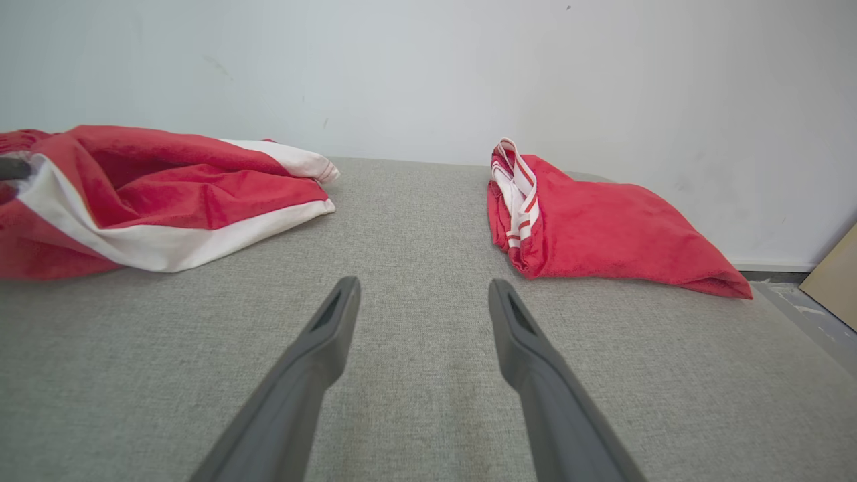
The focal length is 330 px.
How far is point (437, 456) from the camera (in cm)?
14.4
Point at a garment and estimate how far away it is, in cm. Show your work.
Location: (576, 228)
Opposite edges: (488, 198), (751, 293)
Span in the image = √((751 − 488)² + (293 − 198)²) = 280 px
True span ≈ 22.9 cm
Depth = focal length × true span / span in the image = 330 × 22.9 / 280 = 27.0 cm
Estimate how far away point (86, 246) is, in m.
0.18
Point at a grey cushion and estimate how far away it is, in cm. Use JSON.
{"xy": [141, 350], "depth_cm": 16.8}
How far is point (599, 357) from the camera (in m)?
0.19
